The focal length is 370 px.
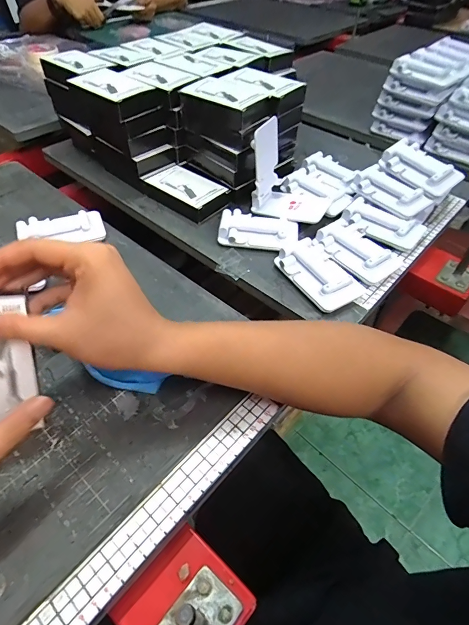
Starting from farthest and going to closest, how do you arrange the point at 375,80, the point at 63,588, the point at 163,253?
the point at 375,80
the point at 163,253
the point at 63,588

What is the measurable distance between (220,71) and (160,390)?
505mm

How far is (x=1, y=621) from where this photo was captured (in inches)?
9.60

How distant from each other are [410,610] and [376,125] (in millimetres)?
793

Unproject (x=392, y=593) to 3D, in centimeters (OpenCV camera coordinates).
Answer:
(14.8, 26.3, 34.2)

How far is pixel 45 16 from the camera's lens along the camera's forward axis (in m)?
1.18

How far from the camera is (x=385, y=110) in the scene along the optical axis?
2.394 ft

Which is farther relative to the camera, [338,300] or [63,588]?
[338,300]

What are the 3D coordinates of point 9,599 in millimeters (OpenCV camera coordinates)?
(-156, 198, 253)

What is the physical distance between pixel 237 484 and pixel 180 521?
23.5 centimetres

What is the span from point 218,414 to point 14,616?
0.20 meters

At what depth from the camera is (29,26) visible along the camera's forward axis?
3.956 ft

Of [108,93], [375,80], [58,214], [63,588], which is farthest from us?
[375,80]

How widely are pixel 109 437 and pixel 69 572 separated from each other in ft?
0.33

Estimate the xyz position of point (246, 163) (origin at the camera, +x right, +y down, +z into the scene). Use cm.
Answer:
(1.9, -22.3, 54.8)

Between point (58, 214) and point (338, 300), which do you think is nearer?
point (338, 300)

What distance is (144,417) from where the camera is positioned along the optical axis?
342 mm

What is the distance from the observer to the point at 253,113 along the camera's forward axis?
1.656 feet

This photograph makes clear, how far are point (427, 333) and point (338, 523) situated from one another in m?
1.04

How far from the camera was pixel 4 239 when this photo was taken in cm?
51.5

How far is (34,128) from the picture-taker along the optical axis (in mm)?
742

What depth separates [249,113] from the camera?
19.54 inches

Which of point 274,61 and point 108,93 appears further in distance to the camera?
point 274,61
